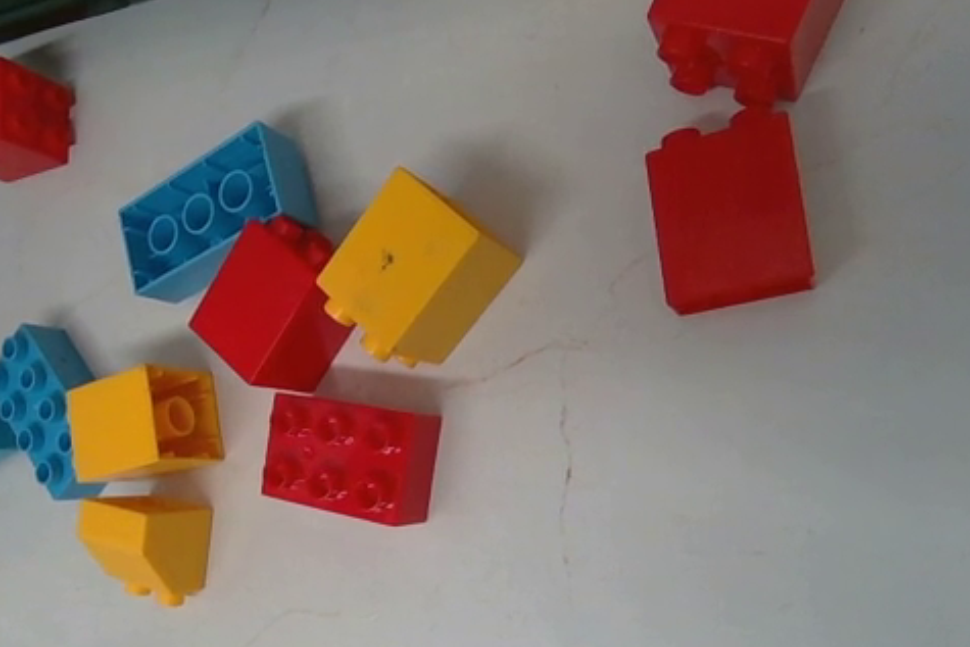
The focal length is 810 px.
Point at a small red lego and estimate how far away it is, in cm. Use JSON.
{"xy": [723, 188], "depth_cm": 18.3}
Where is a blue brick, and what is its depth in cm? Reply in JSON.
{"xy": [184, 225], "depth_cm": 25.7}
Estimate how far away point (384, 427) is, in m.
0.219
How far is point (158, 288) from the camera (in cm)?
26.5
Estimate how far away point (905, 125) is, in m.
0.178
